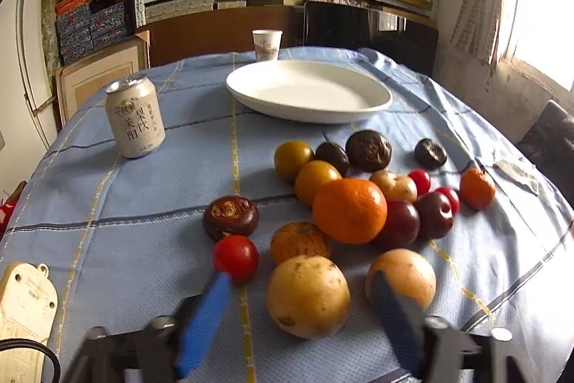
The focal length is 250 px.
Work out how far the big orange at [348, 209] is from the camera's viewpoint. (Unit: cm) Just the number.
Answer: 13.6
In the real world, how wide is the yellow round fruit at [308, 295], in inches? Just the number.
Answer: 1.6
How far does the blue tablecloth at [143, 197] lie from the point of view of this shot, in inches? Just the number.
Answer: 7.9
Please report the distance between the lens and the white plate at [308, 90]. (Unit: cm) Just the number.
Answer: 37.8
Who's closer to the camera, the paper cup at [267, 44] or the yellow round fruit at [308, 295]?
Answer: yellow round fruit
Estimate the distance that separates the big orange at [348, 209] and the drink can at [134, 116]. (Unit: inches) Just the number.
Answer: 9.3
